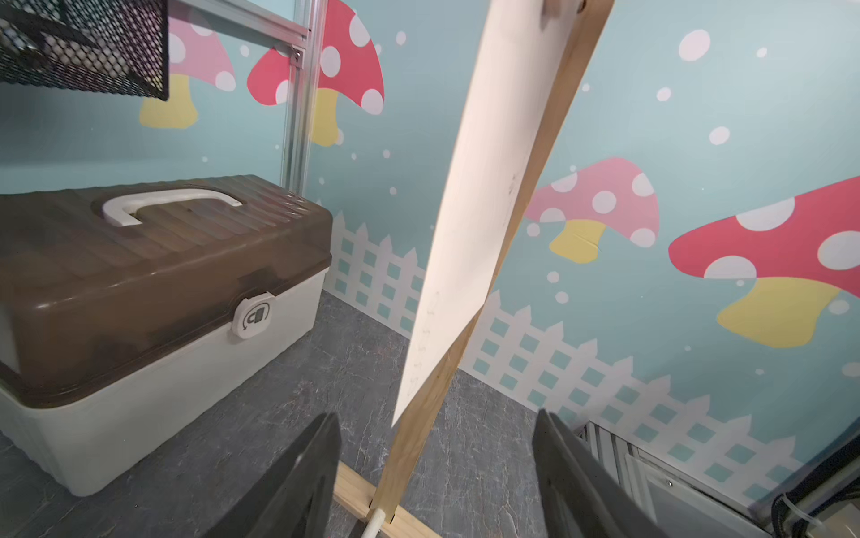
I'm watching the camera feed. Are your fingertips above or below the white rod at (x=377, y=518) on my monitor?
above
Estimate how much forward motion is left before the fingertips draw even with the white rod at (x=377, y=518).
11 centimeters
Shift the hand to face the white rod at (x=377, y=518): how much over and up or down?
left: 6 centimeters, down: 28 centimeters
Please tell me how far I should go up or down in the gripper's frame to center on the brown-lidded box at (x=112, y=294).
down: 4 centimeters
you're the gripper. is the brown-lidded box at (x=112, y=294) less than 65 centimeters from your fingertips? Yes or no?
yes
